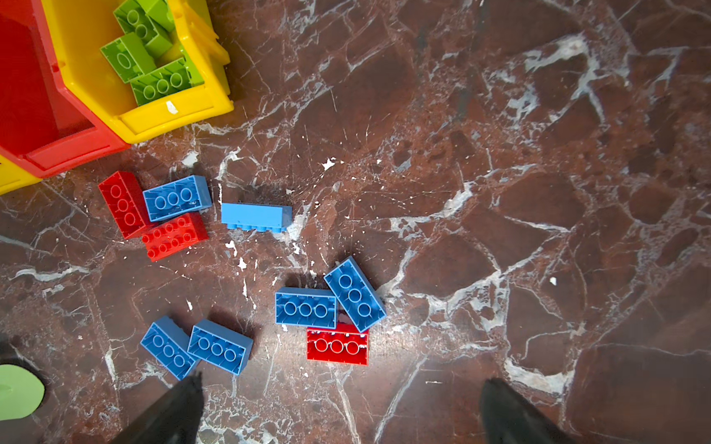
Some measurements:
pixel (637, 97)–pixel (444, 149) distance (centimeters): 16.4
camera range to pixel (254, 125) (centimeters): 29.8
depth at pixel (261, 44) (centimeters): 29.2
pixel (261, 44) distance from pixel (424, 127) (centimeters): 18.5
viewer distance to pixel (444, 149) (centimeters): 28.3
distance camera to pixel (321, 441) (centimeters): 31.8
direct distance pixel (254, 125)–pixel (321, 441) (centimeters): 33.9
pixel (424, 127) distance from viewpoint (centimeters): 28.3
